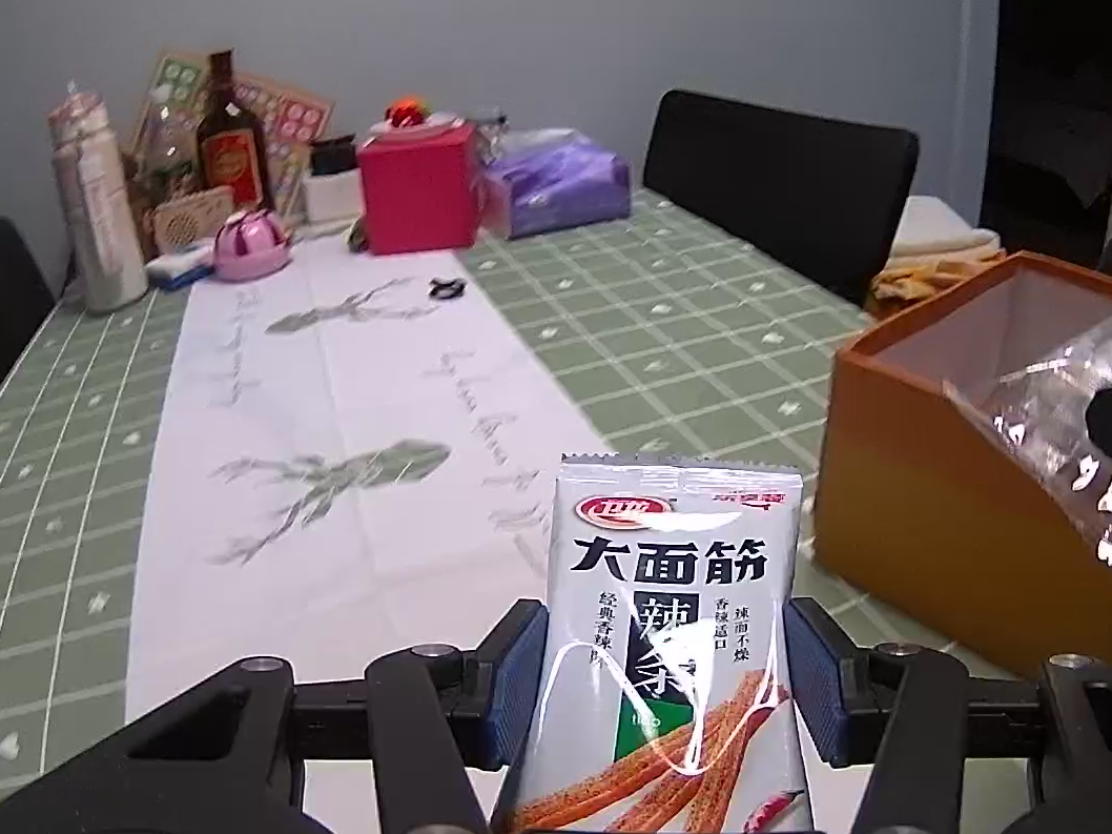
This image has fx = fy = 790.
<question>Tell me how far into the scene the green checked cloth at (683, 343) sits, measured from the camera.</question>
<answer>About 23.6 inches.</answer>
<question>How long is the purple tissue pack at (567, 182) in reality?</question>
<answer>About 6.2 inches.</answer>
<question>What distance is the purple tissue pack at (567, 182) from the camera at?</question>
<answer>About 32.4 inches.</answer>
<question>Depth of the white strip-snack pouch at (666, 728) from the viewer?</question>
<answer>About 5.4 inches.</answer>
